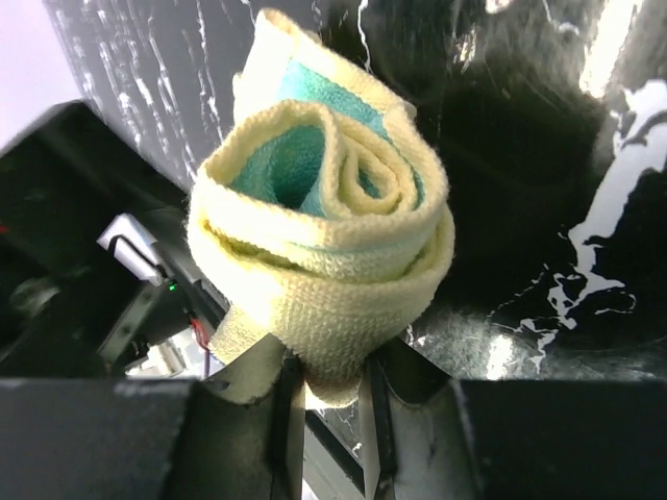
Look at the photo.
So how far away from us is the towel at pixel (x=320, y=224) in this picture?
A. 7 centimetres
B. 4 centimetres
A.
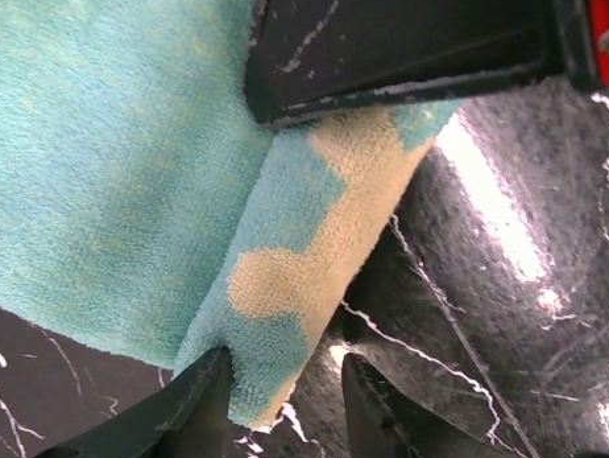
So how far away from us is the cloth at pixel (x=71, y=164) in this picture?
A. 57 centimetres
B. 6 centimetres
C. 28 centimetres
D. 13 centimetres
D.
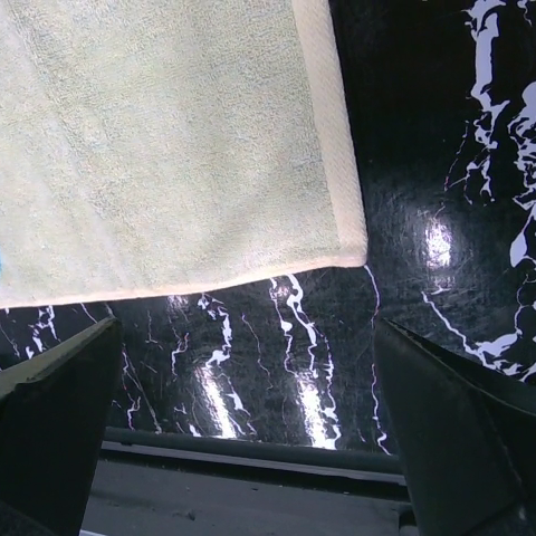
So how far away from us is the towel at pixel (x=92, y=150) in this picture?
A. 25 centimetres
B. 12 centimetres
A.
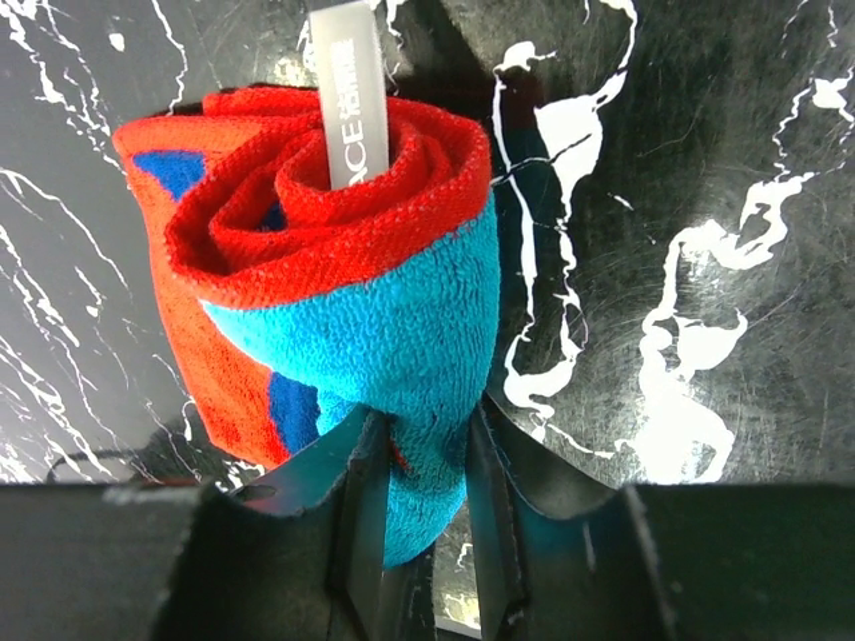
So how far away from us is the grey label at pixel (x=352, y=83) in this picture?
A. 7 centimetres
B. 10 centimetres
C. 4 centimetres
B.
